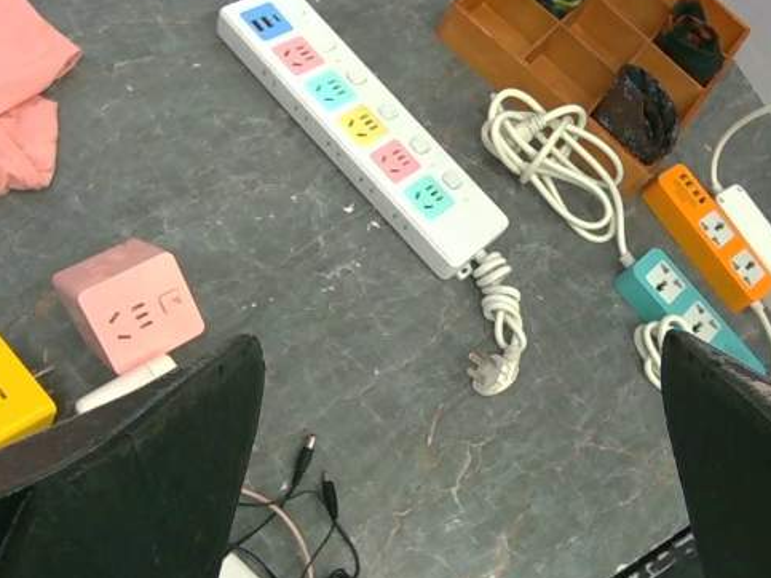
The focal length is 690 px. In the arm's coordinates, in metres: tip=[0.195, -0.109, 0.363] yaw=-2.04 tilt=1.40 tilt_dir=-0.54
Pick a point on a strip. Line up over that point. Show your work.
Strip: at (431, 211)
Spot straight below the gripper: (261, 539)
Offset right in the image ≈ 0.101 m
Offset up in the image ≈ 0.253 m
Image right, in the arm's axes = (cos(yaw), sin(yaw)) = (cos(-2.04), sin(-2.04)) = (-0.452, -0.892)
Image up, in the arm's axes = (-sin(yaw), cos(yaw)) = (0.892, -0.452)
Move = offset right × image right + offset up × image up = 0.101 × (-0.452, -0.892) + 0.253 × (0.892, -0.452) = (0.180, -0.204) m
Target = tip + move = (0.195, -0.109) + (0.180, -0.204) = (0.375, -0.313) m
Length of the move = √(0.180² + (-0.204)²) = 0.272 m
Lined up before moving (within 0.02 m)? 0.272 ≥ 0.02, so no
